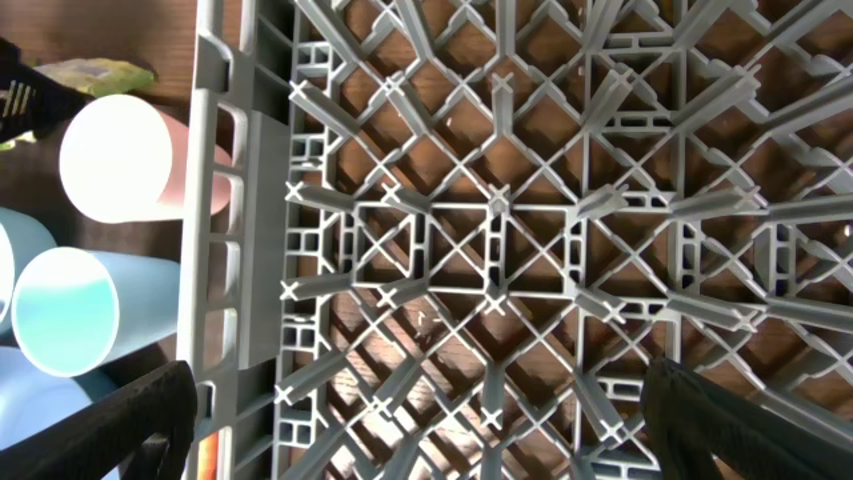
Q: Left or right: where is the pale pink cup relative to the jaws?
A: left
Q: Going 40 centimetres along the direction the fingers point: short of the pale pink cup still? Write 1 for yes and 0 for no.
A: 0
